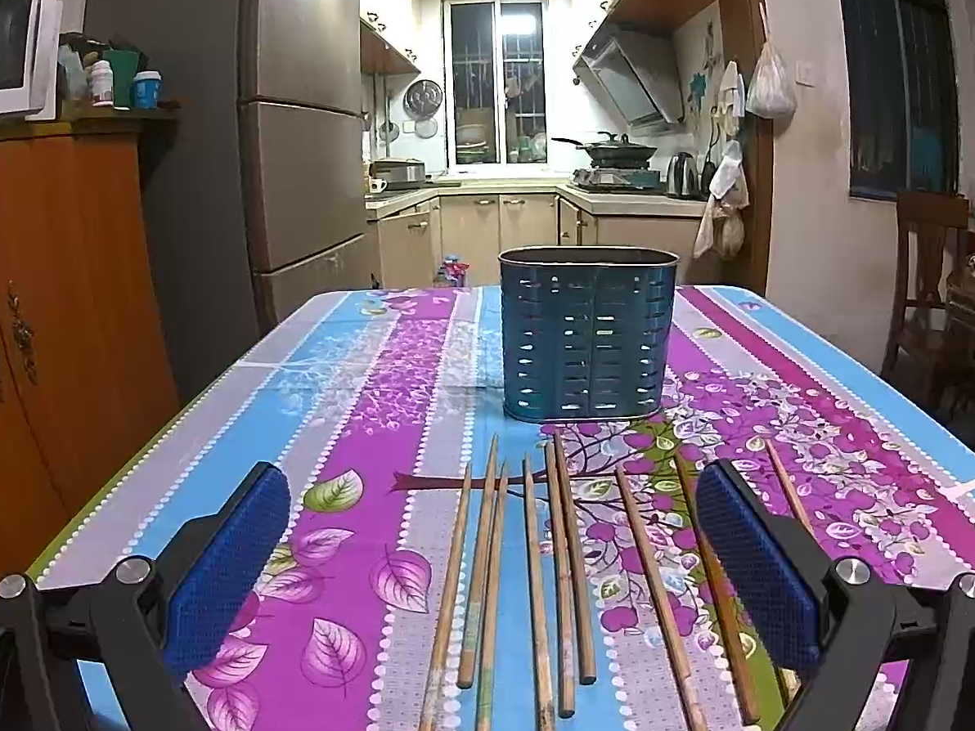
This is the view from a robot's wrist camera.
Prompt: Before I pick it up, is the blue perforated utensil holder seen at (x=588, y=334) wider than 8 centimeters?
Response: Yes

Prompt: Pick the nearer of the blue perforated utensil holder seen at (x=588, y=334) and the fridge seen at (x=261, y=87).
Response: The blue perforated utensil holder sits closer.

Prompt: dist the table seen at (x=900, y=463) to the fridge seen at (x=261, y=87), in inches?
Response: About 44.1 inches.

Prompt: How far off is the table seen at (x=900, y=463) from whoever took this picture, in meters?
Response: Roughly 0.311 meters from the viewpoint.

